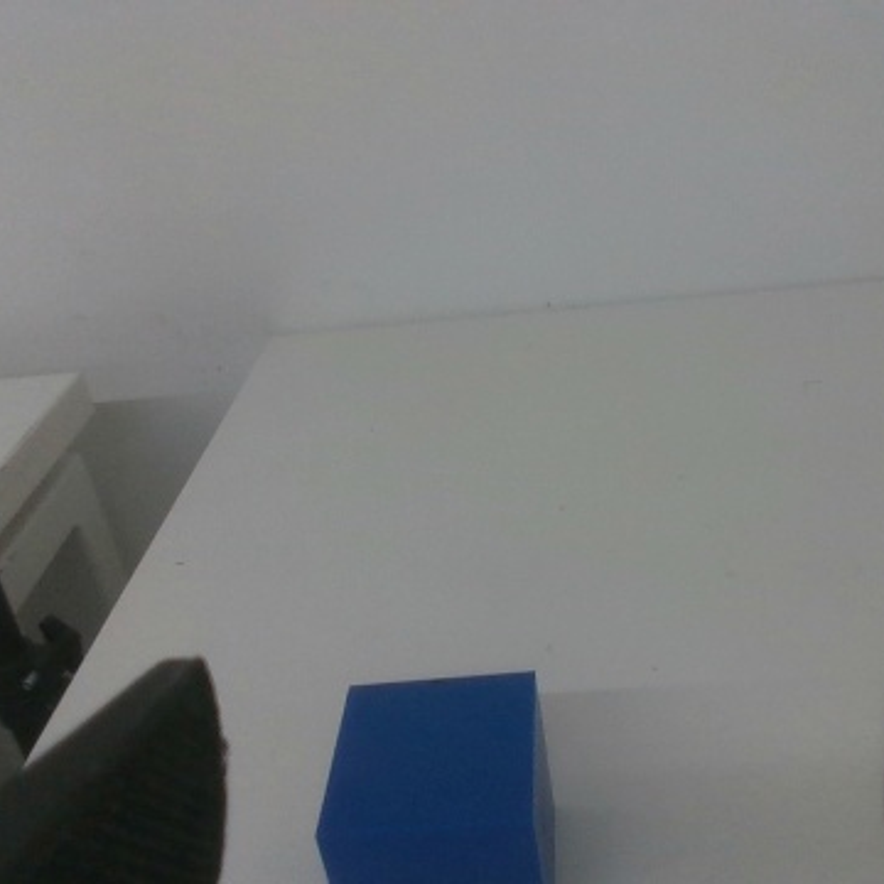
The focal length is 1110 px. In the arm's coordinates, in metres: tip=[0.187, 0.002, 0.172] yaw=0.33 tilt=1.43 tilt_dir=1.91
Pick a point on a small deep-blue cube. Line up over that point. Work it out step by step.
Small deep-blue cube: at (435, 774)
Where the gripper would land: below the picture
Offset right in the picture ≈ -0.037 m
Offset up in the picture ≈ 0.108 m
Picture right, in the arm's axes = (cos(yaw), sin(yaw)) = (cos(0.33), sin(0.33)) = (0.946, 0.324)
Picture up, in the arm's axes = (-sin(yaw), cos(yaw)) = (-0.324, 0.946)
Move = offset right × picture right + offset up × picture up = -0.037 × (0.946, 0.324) + 0.108 × (-0.324, 0.946) = (-0.070, 0.090) m
New position = tip + move = (0.187, 0.002) + (-0.070, 0.090) = (0.117, 0.092) m
Distance to move = √((-0.070)² + 0.090²) = 0.114 m
Lined up before the move (within 0.02 m)? 0.114 ≥ 0.02, so no
